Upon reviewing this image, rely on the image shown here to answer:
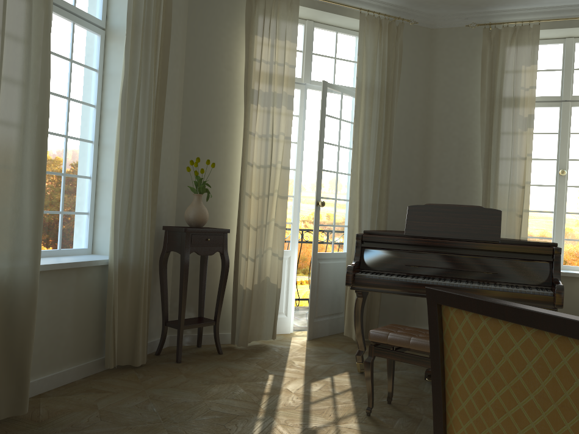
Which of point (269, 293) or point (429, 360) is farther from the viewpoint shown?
point (269, 293)

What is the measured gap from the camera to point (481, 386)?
1422 millimetres

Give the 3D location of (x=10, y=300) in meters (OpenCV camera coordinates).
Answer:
(-1.58, 0.48, 3.05)

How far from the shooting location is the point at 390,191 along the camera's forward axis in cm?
598

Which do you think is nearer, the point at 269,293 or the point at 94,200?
the point at 94,200

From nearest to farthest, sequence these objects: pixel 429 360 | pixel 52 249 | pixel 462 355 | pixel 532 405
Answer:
pixel 532 405
pixel 462 355
pixel 429 360
pixel 52 249

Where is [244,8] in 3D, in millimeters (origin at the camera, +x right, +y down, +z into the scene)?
(-438, -2024, 5217)

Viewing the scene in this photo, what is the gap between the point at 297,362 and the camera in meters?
4.72

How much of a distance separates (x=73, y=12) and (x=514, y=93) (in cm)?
429

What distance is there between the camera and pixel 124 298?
13.5ft

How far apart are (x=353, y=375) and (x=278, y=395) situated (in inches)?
33.8

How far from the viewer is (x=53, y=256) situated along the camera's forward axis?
4.00m

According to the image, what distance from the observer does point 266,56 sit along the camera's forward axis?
5119 mm

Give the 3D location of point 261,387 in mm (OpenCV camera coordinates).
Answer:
(-206, 1250, 3975)

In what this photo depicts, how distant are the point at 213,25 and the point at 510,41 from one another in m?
3.10

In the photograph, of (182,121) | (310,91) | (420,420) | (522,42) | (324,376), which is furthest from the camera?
(310,91)

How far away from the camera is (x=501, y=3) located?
562 cm

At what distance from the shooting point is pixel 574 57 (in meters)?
5.92

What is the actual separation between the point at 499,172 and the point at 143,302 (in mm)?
3854

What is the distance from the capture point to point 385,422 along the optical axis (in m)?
3.44

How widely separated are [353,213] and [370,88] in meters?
1.31

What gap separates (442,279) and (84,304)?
268 centimetres

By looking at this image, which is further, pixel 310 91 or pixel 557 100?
pixel 310 91
